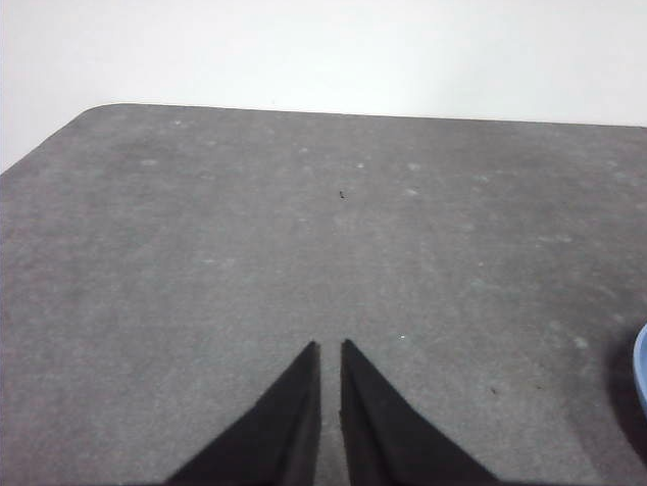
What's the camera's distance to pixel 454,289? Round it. 35 cm
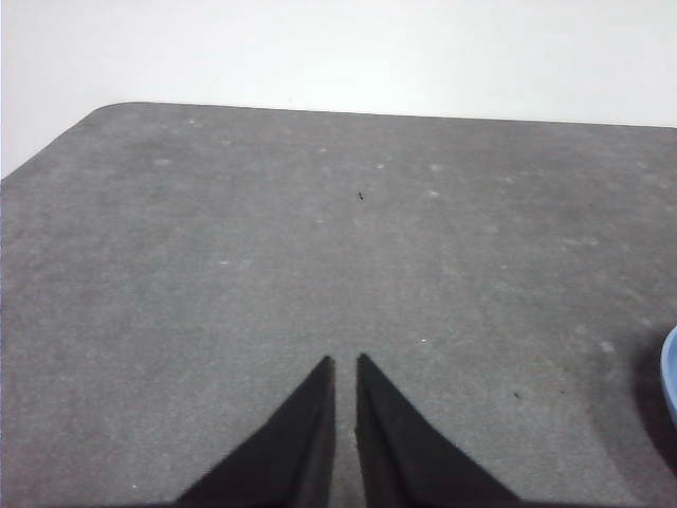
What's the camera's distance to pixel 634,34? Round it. 68 cm
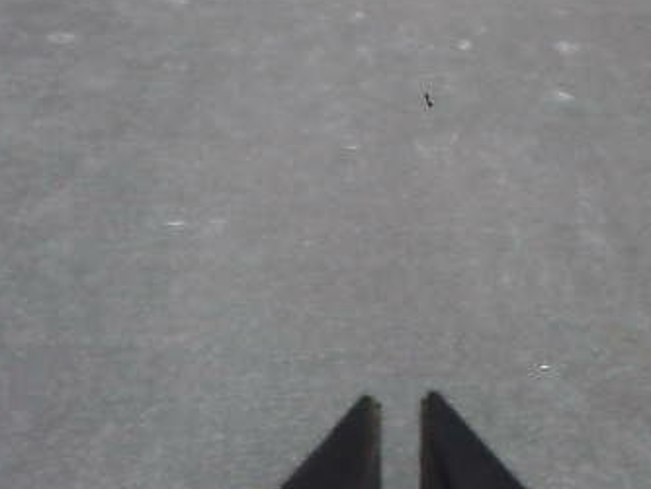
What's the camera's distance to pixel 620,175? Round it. 41 cm
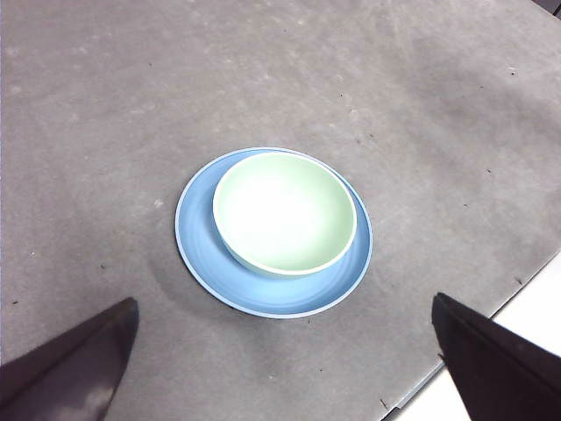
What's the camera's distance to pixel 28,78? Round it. 48 cm
